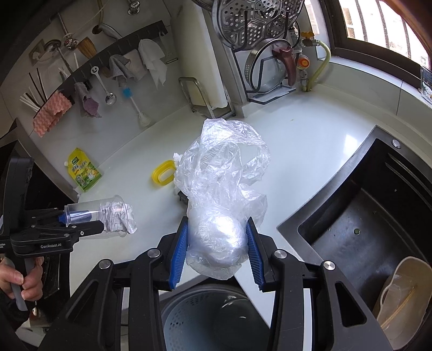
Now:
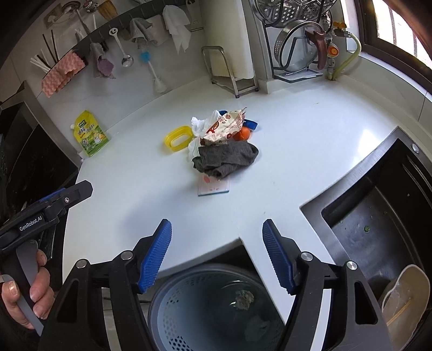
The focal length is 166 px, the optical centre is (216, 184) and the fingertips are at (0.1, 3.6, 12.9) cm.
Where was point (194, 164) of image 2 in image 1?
[180, 197]
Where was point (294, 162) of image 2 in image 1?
[272, 183]
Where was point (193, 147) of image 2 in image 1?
[178, 180]
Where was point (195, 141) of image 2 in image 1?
[180, 175]
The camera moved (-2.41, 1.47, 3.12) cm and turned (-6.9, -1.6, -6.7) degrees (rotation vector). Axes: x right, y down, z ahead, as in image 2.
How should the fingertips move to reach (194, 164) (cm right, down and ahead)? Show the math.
In image 1: (180, 197)
Lens distortion: small
Corrected for the turn = (180, 197) rotated by (6.9, 1.6, 6.7) degrees = (185, 173)
Parallax in x = 185 - 194 = -9 px, too small to triangulate
Depth ≈ 31.9 cm
Right of the camera = (x - centre x) * depth / focal length = (194 - 216) * 31.9 / 166 = -4.2 cm
Down from the camera = (y - centre y) * depth / focal length = (164 - 184) * 31.9 / 166 = -3.8 cm
Offset = (right, down, depth) - fingertips = (-4.2, -3.8, 31.9) - (0.1, 3.6, 12.9) = (-4.3, -7.4, 19.0) cm
Between the fingers? no
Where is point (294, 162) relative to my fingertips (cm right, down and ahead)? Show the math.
In image 1: (272, 183)
Lens distortion: too large to triangulate
Depth ≈ 26.4 cm
Right of the camera ≈ 13.4 cm
Down from the camera ≈ -3.7 cm
Offset = (right, down, depth) - fingertips = (13.4, -3.7, 26.4) - (0.1, 3.6, 12.9) = (13.3, -7.3, 13.5) cm
Between the fingers? no
